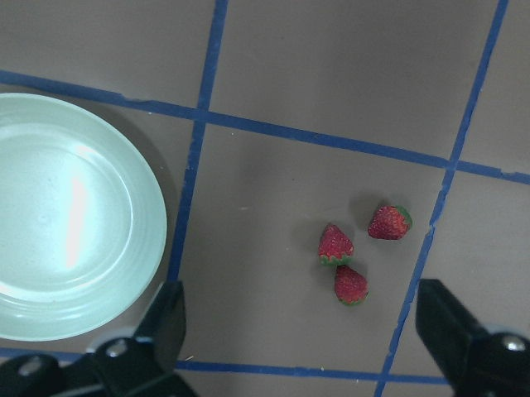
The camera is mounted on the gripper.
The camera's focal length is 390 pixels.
After spinning the image half a turn, is the strawberry at (391, 223) on the left-hand side?
Answer: Yes
With col = int(2 * x / width), which index would the plate at (84, 222) get, column 0 or column 1?
Answer: Column 0
